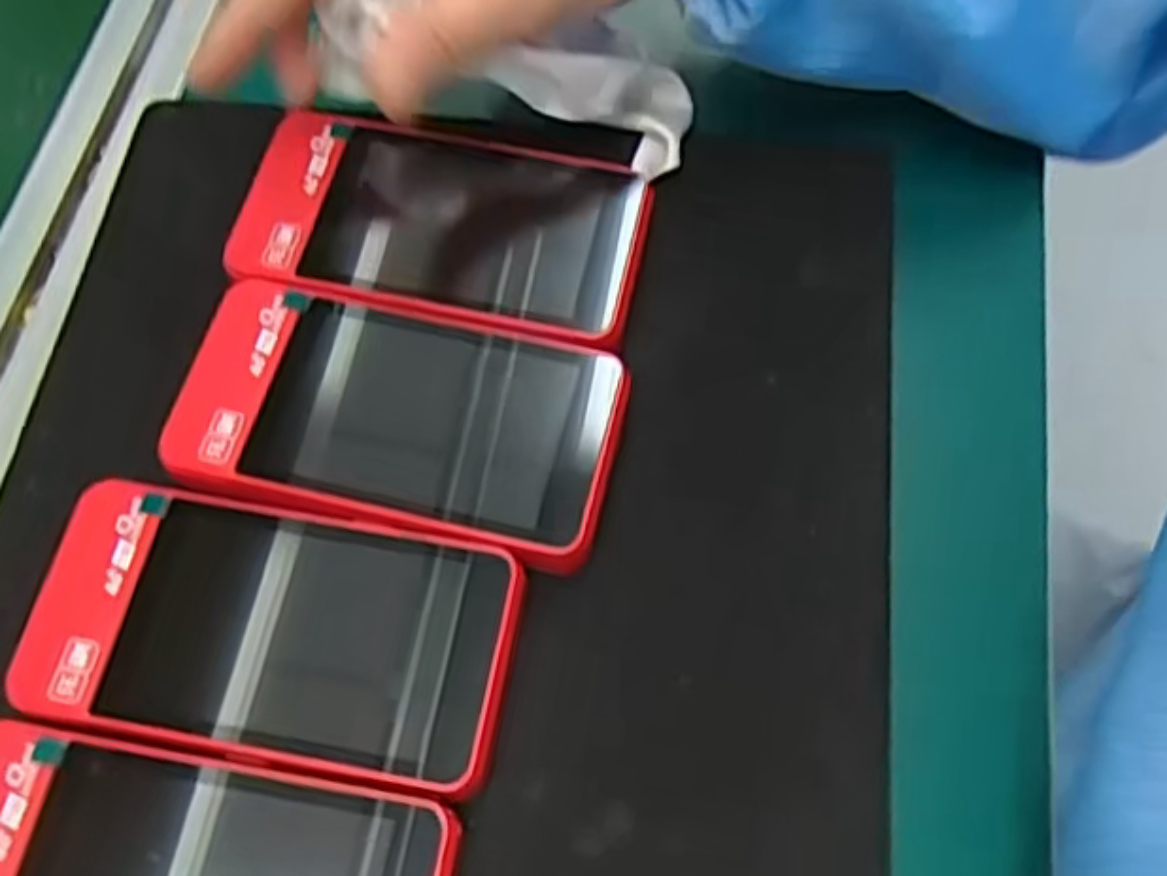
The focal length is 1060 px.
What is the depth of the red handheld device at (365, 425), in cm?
29.1
